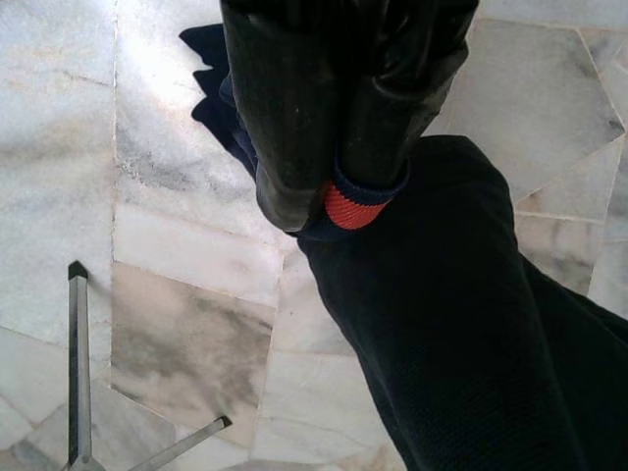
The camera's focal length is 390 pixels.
more remote of the surface at (84, 426) and the surface at (200, 390)	The surface at (200, 390).
the surface at (89, 85) z-depth	58.0cm.
range to the surface at (126, 43)	56.2cm.
the surface at (102, 106) observed depth	59.1cm.
the surface at (42, 343) depth (from camera)	73.8cm.
the surface at (365, 192) distance from viewpoint	6.9cm.
distance between the surface at (42, 343) and the surface at (365, 192)	86.9cm.
range the surface at (126, 43) to the surface at (89, 85)	8.5cm.
